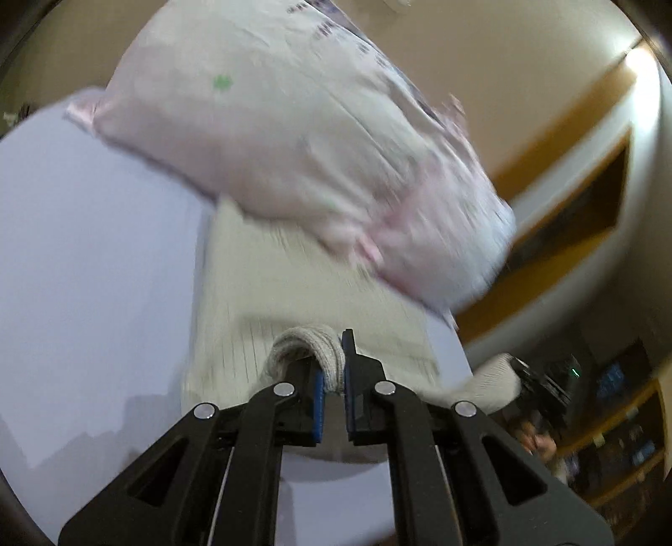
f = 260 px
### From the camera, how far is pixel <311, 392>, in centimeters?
About 8 cm

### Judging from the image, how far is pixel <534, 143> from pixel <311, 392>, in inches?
About 34 in

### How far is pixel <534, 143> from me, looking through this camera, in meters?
About 0.52 m

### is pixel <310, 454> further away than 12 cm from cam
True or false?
True

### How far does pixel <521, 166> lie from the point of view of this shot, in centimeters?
About 58 cm

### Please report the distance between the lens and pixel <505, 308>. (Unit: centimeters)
About 161 cm

